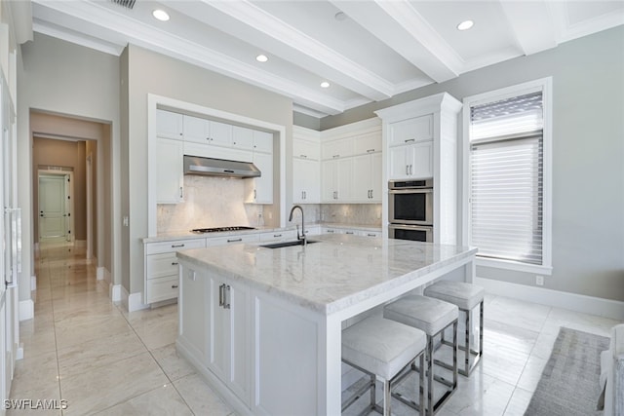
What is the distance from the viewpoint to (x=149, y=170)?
3555 millimetres

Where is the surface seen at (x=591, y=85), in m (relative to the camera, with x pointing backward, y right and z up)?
(-3.31, 3.16, 1.39)

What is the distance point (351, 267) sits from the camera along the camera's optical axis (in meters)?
1.76

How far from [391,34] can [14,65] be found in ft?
11.3

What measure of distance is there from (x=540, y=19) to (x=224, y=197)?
4524 mm

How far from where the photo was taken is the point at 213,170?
160 inches

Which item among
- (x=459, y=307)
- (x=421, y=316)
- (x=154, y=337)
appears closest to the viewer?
(x=421, y=316)

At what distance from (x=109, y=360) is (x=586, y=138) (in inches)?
208

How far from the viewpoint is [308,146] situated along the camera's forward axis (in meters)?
5.75

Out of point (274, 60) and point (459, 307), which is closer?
point (459, 307)

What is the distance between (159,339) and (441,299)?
8.32 feet

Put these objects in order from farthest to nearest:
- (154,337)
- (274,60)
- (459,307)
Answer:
(274,60) > (154,337) > (459,307)

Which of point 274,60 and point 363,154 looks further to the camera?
point 363,154

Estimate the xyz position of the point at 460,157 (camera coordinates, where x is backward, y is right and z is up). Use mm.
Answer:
(-4336, 2203, 751)

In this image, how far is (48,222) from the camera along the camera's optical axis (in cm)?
1005

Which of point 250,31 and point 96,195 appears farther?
point 96,195

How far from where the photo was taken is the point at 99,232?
4828 mm

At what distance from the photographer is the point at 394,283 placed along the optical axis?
1.52m

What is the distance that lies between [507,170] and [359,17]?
277 centimetres

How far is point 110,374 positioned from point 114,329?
915 mm

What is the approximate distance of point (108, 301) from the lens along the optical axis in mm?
3781

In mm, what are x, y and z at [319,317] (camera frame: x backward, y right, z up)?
(-1211, 30, -452)

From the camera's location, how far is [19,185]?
126 inches
